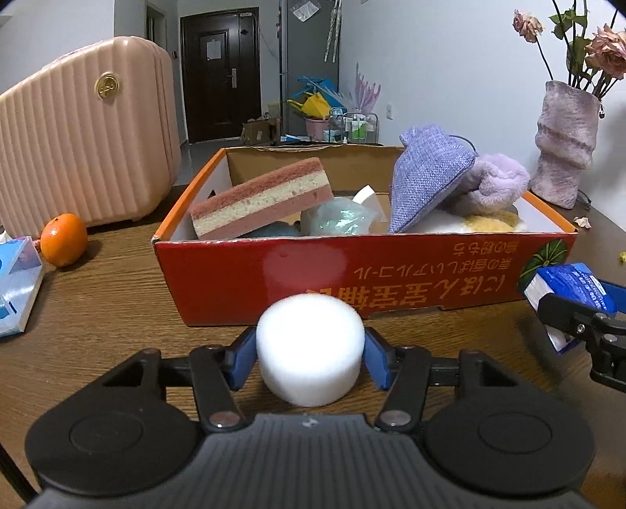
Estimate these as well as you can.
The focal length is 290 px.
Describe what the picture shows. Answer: A black gripper holds a white cylinder in front of a red cardboard box of assorted items on a wooden table, with a pink suitcase, an orange fruit and a vase of flowers nearby.
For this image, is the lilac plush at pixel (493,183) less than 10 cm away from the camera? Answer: No.
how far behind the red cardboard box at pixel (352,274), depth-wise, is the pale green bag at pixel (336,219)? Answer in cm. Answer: That's about 4.5 cm.
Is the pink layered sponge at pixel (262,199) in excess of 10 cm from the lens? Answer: Yes.
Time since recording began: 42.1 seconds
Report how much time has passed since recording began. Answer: 42.1 seconds have passed since recording began.
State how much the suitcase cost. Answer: Can't tell from the photo.
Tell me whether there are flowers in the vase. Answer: Yes, there are.
